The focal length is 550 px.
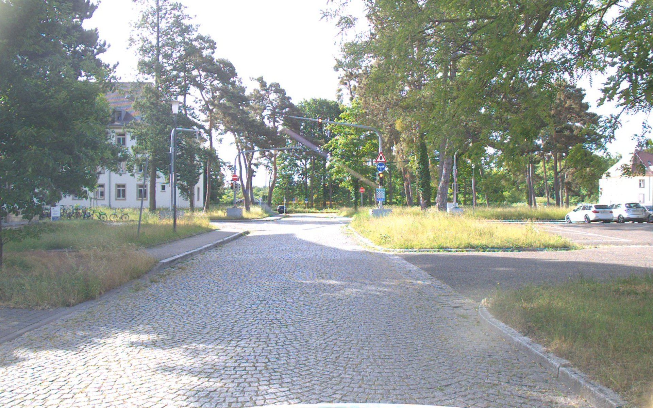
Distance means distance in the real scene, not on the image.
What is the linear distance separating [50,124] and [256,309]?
24.7ft

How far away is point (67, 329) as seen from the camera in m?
7.16

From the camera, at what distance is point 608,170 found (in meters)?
9.07

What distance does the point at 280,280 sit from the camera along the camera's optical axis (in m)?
10.8

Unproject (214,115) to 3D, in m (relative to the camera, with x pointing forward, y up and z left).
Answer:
(62.57, 9.31, 13.43)

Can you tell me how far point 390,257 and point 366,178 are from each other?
55.3 m

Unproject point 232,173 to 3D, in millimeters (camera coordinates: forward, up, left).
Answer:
(58193, 2712, 10585)

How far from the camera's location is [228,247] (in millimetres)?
20353

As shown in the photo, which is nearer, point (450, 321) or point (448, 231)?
point (450, 321)

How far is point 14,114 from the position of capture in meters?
11.0

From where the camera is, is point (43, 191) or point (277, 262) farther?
point (277, 262)

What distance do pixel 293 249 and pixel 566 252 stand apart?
8.73 meters

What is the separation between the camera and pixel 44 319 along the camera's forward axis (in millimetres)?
7920

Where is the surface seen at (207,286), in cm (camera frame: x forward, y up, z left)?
(1030, -154, 234)

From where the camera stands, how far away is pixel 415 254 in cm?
1715

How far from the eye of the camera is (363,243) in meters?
22.7

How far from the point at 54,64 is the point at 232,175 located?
44004mm

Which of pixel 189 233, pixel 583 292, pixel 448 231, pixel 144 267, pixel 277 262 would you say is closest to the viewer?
pixel 583 292

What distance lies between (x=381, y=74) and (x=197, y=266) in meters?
6.96

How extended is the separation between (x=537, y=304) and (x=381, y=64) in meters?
4.53

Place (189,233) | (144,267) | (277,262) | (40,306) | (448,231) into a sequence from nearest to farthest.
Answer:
1. (40,306)
2. (144,267)
3. (277,262)
4. (448,231)
5. (189,233)

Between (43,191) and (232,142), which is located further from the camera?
(232,142)

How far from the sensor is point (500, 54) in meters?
7.05
